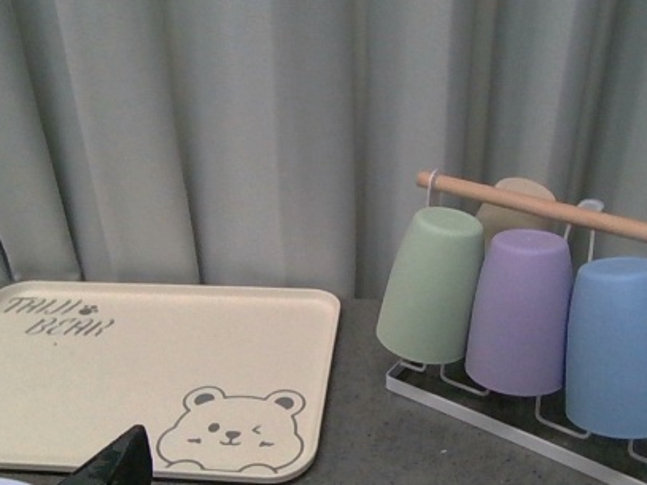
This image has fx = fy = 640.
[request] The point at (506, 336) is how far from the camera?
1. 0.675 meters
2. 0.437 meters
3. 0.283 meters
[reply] 2
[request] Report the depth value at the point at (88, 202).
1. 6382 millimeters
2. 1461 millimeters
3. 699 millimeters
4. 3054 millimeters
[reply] 3
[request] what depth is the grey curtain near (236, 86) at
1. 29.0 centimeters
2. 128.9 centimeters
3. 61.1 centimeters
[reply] 3
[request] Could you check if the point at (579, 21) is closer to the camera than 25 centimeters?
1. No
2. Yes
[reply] 1
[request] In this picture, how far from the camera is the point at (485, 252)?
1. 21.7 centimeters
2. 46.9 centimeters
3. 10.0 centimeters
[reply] 2
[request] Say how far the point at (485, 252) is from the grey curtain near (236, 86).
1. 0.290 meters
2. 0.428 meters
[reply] 1
